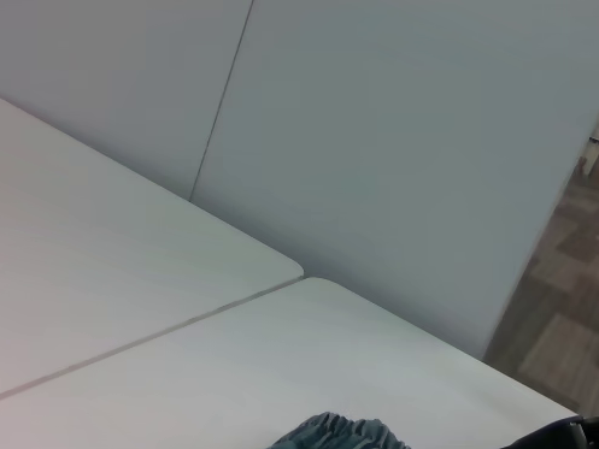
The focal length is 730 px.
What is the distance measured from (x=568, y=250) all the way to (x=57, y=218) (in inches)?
164.71

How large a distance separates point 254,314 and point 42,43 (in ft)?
1.72

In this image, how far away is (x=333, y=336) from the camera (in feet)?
2.20

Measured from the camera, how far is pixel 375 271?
801 millimetres

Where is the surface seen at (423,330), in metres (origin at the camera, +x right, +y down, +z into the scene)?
(0.131, 0.112, 0.782)

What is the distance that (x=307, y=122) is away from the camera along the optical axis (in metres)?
0.81

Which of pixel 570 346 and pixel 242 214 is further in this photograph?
pixel 570 346

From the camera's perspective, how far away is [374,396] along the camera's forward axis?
59.4 centimetres

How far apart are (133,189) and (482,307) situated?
0.41 meters

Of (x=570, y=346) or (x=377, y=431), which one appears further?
(x=570, y=346)

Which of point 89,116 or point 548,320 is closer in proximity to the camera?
point 89,116

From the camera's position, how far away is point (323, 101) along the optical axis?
799 mm

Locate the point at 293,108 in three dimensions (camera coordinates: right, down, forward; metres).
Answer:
(-0.007, -0.129, 0.816)

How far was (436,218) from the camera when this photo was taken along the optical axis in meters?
0.76

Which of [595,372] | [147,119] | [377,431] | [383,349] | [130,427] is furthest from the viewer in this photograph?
[595,372]

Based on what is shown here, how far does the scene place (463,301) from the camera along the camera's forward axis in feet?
2.51

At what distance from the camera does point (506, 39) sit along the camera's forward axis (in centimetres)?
70.9

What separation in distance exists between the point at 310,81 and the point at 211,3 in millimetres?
154

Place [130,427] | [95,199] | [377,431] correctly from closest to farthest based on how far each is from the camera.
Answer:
[377,431]
[130,427]
[95,199]

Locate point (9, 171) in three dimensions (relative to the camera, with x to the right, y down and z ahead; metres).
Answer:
(-0.303, -0.056, 0.767)

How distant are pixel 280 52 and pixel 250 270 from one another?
0.25m

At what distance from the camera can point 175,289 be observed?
2.118 feet

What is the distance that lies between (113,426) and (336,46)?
48.3cm
